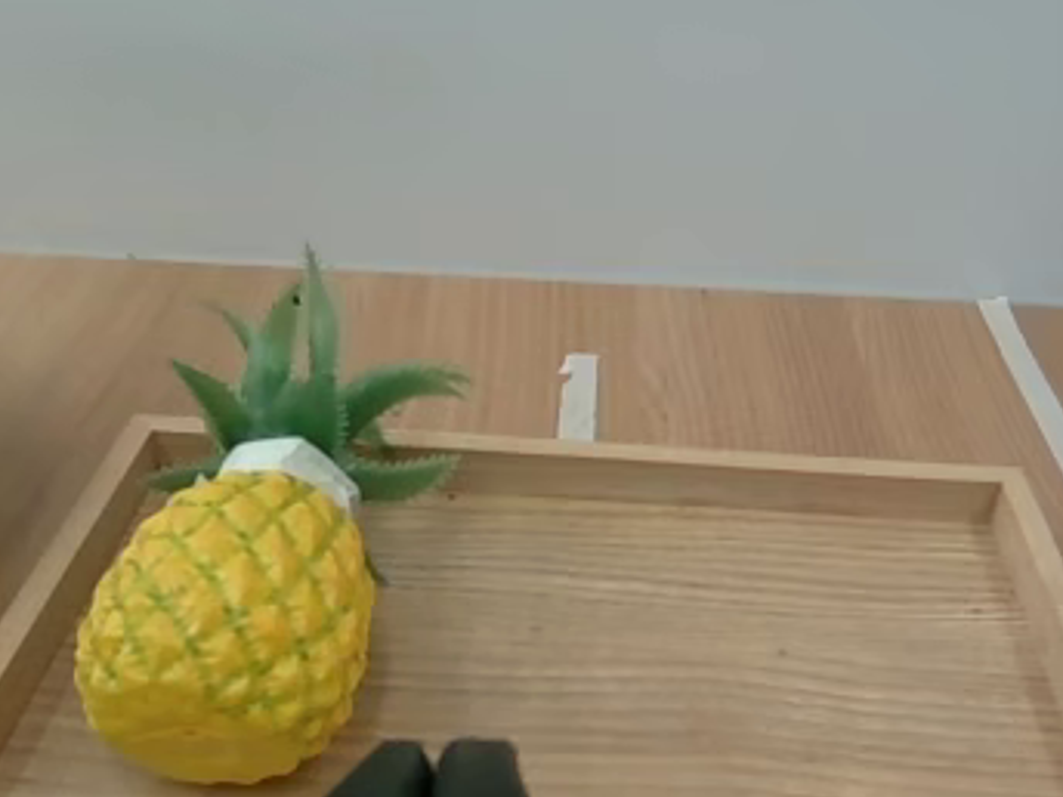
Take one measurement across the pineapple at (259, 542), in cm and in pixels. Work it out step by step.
Physical size ≈ 10.8 cm
Edges: (162, 774), (336, 361)
Size in the image = √((336 - 162)² + (774 - 361)²) = 448 px
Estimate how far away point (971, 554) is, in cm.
33.7
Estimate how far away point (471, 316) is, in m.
0.456
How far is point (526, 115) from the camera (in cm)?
44.9
